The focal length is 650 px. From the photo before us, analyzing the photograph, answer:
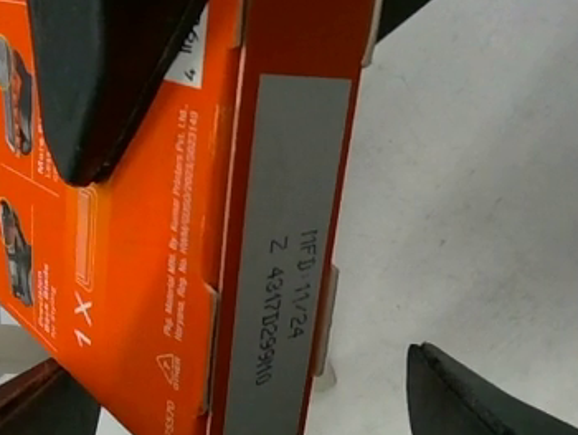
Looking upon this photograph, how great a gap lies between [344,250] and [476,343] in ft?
0.369

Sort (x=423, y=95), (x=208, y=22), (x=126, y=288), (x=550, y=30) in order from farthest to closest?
1. (x=423, y=95)
2. (x=550, y=30)
3. (x=126, y=288)
4. (x=208, y=22)

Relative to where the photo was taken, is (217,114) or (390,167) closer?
(217,114)

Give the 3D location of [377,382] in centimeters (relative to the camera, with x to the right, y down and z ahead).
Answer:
(5.2, 9.8, 37.9)

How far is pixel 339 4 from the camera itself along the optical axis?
0.290ft

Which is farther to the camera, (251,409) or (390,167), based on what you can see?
(390,167)

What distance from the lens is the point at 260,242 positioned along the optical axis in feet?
0.293

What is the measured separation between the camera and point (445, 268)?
0.366m

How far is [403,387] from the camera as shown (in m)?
0.366

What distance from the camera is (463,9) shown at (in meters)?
0.401

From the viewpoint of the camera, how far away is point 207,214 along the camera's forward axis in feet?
0.279

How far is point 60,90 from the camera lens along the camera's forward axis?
94 millimetres

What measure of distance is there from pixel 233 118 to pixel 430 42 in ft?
1.170

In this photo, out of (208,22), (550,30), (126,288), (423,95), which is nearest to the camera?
(208,22)

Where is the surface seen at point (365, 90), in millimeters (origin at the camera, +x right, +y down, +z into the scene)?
(51, -84, 442)

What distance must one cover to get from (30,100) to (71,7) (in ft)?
0.136

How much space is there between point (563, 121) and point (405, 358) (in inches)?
5.99

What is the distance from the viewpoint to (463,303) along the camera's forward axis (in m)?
0.353

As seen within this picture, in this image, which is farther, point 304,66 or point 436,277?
point 436,277

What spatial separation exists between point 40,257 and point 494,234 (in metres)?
0.275

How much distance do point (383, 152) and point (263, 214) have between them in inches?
13.33

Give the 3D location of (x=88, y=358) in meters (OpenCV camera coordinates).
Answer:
(-0.037, 0.026, 0.117)

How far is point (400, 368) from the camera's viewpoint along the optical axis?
370 millimetres
